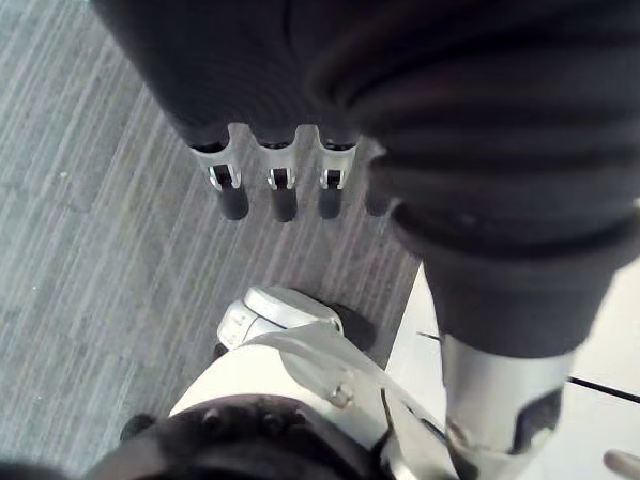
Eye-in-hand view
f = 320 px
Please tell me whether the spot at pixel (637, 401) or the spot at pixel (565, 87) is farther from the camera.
The spot at pixel (637, 401).
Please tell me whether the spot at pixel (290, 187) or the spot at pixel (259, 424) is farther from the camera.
The spot at pixel (290, 187).
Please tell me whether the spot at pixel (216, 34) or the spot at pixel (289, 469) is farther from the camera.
The spot at pixel (289, 469).
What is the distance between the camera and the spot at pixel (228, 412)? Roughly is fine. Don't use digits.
Eleven centimetres.
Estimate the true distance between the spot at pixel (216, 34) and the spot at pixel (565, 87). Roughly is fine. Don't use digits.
Six centimetres.
